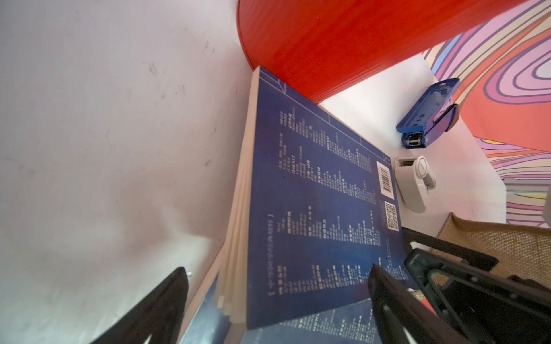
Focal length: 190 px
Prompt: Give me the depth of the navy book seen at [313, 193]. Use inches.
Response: I'd estimate 4.9 in.

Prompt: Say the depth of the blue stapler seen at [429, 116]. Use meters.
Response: The depth is 0.251 m.

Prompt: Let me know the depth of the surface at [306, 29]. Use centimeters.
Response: Looks like 10.4 cm.

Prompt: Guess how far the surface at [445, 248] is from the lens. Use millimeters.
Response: Maybe 190 mm.

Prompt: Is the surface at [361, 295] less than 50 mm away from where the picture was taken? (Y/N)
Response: N.

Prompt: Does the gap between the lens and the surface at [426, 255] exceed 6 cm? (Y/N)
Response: Y.

